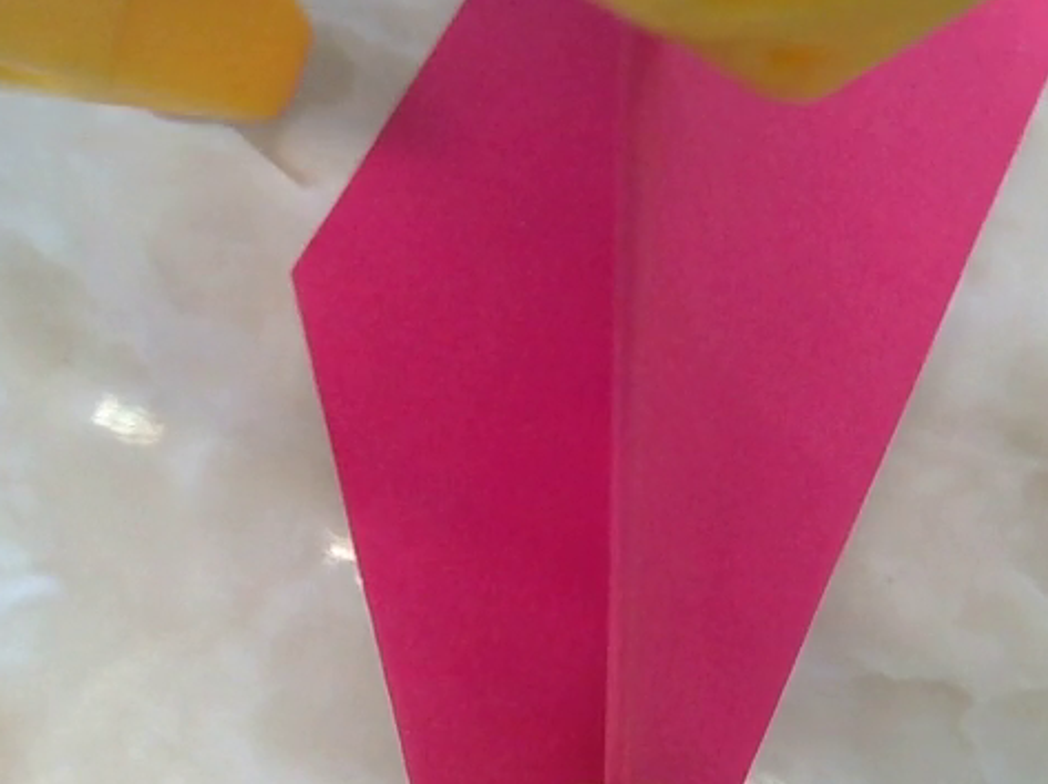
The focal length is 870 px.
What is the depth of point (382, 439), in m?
0.134
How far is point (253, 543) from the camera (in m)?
0.130
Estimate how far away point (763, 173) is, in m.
0.144
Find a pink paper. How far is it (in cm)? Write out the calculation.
Location: (621, 297)
Opposite edges: (325, 226), (879, 464)
Span in pixels = sqrt((879 - 325)^2 + (464 - 226)^2) = 603 px
True span ≈ 9.7 cm
Depth = focal length * true span / span in pixels = 870 * 9.7 / 603 = 14.0 cm
